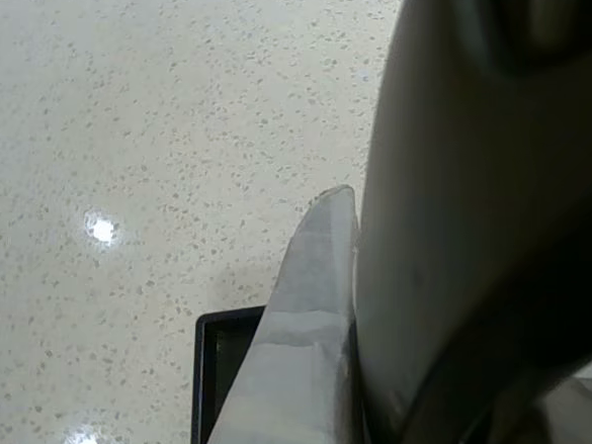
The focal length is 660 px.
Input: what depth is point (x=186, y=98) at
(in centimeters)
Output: Estimated at 42.8 centimeters.
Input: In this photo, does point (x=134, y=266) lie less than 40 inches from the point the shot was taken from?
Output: Yes.
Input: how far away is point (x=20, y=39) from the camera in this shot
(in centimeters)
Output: The camera is 50.8 centimeters from point (x=20, y=39).
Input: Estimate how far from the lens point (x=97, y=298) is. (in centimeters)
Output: Estimated at 36.2 centimeters.
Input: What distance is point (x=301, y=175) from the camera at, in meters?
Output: 0.370 meters from the camera.
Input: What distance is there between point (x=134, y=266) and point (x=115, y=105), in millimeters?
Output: It comes to 128 millimeters.
